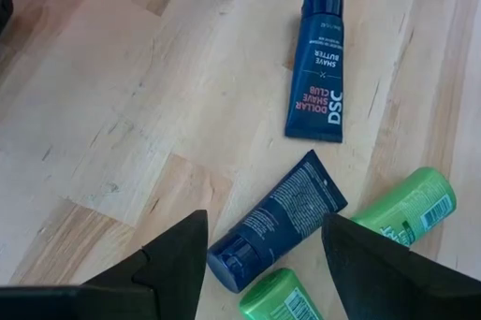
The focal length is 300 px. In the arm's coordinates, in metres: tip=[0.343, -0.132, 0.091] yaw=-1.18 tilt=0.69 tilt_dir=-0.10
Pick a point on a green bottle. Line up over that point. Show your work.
Green bottle: at (402, 215)
Where the gripper would land: (217, 231)
Error right in the image ~ 0.117 m
Error up in the image ~ 0.010 m
Image right, in the arm's axes = (cos(yaw), sin(yaw)) = (cos(-1.18), sin(-1.18)) = (0.381, -0.925)
Image up, in the arm's axes = (-sin(yaw), cos(yaw)) = (0.925, 0.381)
Move = error right * image right + error up * image up = 0.117 * (0.381, -0.925) + 0.010 * (0.925, 0.381) = (0.054, -0.104) m
Goal = tip + move = (0.343, -0.132) + (0.054, -0.104) = (0.397, -0.236) m
Distance to move = sqrt(0.054**2 + (-0.104)**2) = 0.117 m
Lined up to begin with (within 0.02 m)? 0.117 >= 0.02, so no
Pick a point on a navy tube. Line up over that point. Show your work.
Navy tube: at (315, 110)
Where the gripper would land: (217, 231)
Error right in the image ~ 0.070 m
Error up in the image ~ 0.083 m
Image right, in the arm's axes = (cos(yaw), sin(yaw)) = (cos(-1.18), sin(-1.18)) = (0.381, -0.925)
Image up, in the arm's axes = (-sin(yaw), cos(yaw)) = (0.925, 0.381)
Move = error right * image right + error up * image up = 0.070 * (0.381, -0.925) + 0.083 * (0.925, 0.381) = (0.103, -0.033) m
Goal = tip + move = (0.343, -0.132) + (0.103, -0.033) = (0.446, -0.165) m
Distance to move = sqrt(0.103**2 + (-0.033)**2) = 0.108 m
Lined up to begin with (within 0.02 m)? 0.108 >= 0.02, so no
